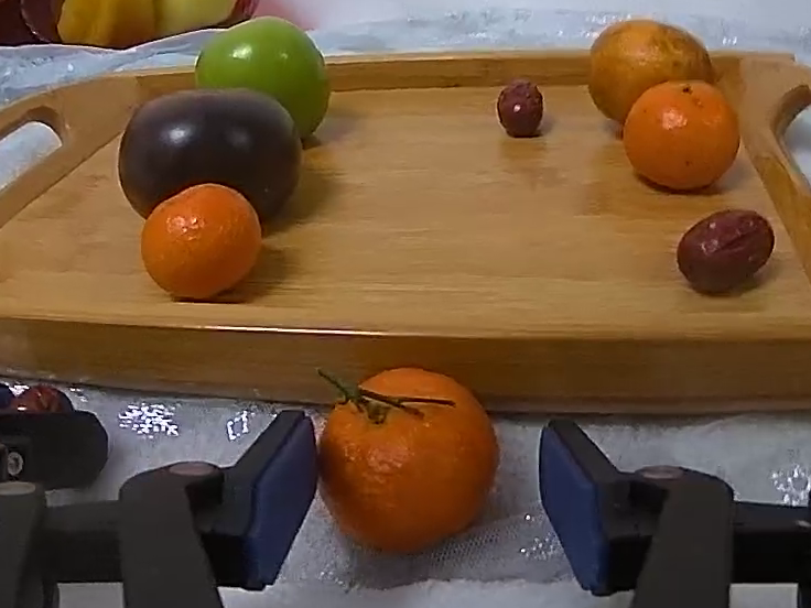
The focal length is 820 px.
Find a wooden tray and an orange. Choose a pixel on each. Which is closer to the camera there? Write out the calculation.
Wooden tray: pixel (474, 253), depth ≈ 25.9 cm
Orange: pixel (407, 473), depth ≈ 14.8 cm
Comparison: 14.8 < 25.9
Closer: orange
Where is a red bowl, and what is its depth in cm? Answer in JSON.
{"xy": [40, 0], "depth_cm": 64.8}
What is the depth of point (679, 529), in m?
0.08
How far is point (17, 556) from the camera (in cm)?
7.0
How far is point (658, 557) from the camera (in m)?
0.08
